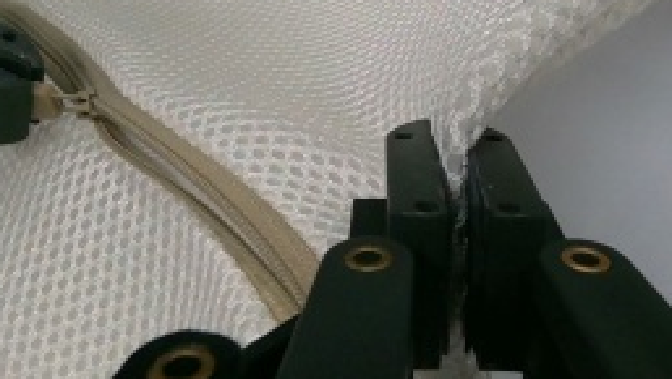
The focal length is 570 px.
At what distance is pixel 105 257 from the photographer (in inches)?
5.57

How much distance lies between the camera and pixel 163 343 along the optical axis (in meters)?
0.063

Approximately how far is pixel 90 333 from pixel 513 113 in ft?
0.436

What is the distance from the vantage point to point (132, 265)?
137mm

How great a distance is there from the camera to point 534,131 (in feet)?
0.571

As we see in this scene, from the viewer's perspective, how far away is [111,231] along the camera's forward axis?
14.5 centimetres

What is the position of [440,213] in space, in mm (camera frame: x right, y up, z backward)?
(15, -3, -77)

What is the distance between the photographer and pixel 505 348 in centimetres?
7.8

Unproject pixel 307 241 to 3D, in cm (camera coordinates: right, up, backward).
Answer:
(-0.5, -1.0, -11.4)

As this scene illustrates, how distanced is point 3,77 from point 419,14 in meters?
0.123

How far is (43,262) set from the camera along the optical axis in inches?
5.91

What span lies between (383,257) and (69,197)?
115mm

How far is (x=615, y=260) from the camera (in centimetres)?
6.7

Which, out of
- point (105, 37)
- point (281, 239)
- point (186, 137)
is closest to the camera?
point (281, 239)

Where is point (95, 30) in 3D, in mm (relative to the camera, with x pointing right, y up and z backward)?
(-81, 55, -200)

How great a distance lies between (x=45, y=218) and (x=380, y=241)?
0.118m

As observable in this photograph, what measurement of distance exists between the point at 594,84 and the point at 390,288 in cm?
14.2

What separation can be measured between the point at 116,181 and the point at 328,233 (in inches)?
2.73

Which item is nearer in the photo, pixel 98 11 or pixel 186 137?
pixel 186 137

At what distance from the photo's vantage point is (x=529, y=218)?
0.239 ft

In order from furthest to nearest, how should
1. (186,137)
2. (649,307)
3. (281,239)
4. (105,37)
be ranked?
(105,37), (186,137), (281,239), (649,307)

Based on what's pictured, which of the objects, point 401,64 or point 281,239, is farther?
point 401,64

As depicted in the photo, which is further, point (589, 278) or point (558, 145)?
point (558, 145)
